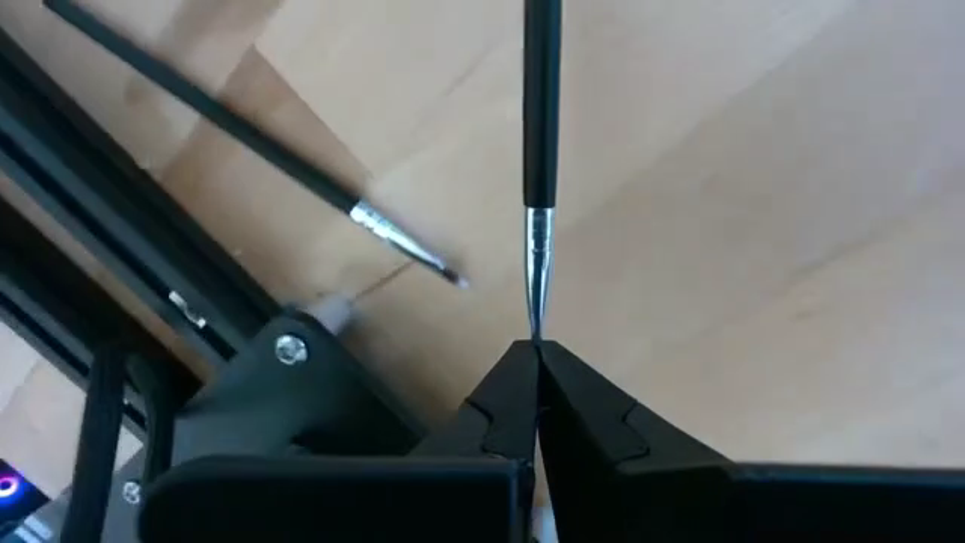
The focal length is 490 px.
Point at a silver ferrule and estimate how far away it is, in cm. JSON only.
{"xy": [364, 213], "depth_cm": 14.1}
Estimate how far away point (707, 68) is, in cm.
11.2
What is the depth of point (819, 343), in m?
0.131
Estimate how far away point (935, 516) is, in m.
0.035
